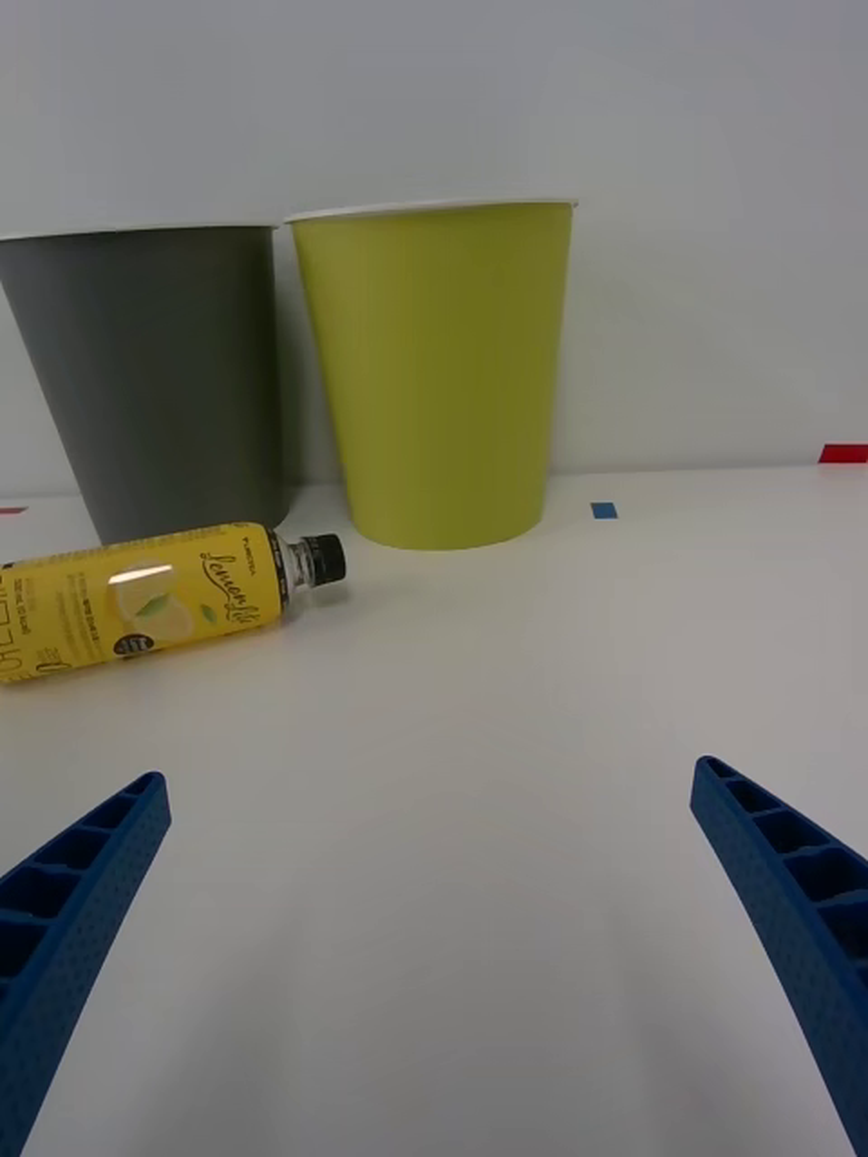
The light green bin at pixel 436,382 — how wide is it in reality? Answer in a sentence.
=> That'd be about 16.9cm.
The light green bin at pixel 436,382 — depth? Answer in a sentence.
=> It's roughly 47.2cm from the lens.
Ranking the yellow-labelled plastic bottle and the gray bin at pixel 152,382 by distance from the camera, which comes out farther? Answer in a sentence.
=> The gray bin is the farther one.
